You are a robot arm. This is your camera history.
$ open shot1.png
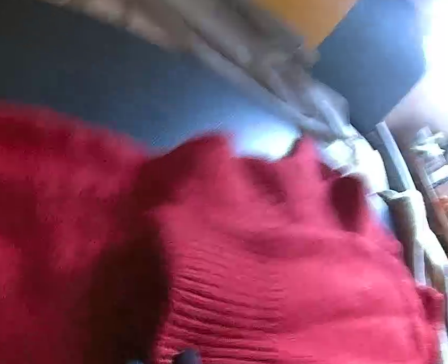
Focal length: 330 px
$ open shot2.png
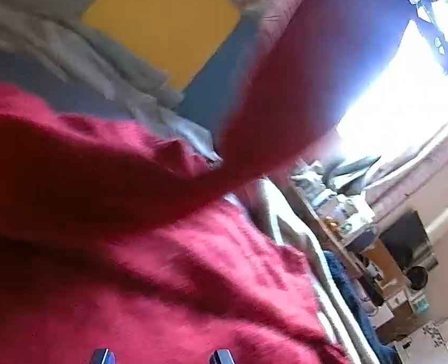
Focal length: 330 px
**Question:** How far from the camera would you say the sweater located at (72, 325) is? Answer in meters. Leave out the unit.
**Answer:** 0.136

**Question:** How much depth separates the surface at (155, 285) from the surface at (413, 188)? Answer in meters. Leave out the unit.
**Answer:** 1.727

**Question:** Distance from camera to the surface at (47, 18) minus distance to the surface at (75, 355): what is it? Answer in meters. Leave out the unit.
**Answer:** 0.589

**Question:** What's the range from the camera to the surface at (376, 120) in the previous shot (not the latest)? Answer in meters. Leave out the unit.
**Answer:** 1.020

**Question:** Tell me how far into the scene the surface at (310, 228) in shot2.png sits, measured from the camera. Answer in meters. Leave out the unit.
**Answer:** 1.433

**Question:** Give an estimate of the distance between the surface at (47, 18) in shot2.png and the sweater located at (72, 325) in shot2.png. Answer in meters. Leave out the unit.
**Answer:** 0.869

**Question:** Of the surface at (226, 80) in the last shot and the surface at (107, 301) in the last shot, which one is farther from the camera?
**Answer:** surface at (226, 80) in the last shot

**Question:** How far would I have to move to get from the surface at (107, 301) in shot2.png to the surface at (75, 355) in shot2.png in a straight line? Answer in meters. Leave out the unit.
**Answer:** 0.045

